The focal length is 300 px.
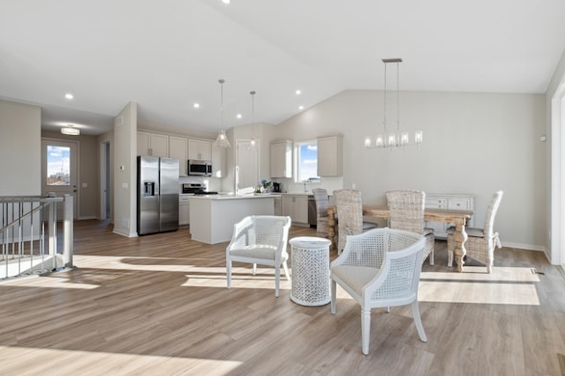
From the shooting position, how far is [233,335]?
7.32 feet

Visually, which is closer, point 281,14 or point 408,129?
point 281,14

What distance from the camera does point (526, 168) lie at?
5.02 meters

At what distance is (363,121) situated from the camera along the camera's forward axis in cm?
672

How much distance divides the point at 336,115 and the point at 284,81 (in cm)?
164

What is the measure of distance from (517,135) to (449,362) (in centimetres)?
474

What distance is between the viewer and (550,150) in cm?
425

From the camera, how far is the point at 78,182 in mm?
8784

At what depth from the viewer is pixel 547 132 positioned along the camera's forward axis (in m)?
4.56

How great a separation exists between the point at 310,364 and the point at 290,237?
13.9ft

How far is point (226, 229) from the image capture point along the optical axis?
5.68 m

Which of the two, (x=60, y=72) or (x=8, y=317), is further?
(x=60, y=72)

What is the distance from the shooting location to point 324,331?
7.48 feet

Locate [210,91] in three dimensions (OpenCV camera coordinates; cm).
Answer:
(-147, -196, 618)

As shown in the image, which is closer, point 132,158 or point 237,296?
point 237,296

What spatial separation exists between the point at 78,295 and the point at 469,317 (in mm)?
3572

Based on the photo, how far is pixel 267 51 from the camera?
5.11 meters

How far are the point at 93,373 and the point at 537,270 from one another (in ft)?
15.6

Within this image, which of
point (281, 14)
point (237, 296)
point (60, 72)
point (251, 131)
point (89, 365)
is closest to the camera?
point (89, 365)

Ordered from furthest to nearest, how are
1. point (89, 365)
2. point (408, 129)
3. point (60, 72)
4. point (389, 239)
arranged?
1. point (408, 129)
2. point (60, 72)
3. point (389, 239)
4. point (89, 365)

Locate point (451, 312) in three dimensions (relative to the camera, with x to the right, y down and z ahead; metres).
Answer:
(1.45, 1.07, 2.61)

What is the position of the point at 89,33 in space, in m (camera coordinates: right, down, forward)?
(-2.57, -2.06, 4.06)

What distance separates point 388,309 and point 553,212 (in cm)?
313
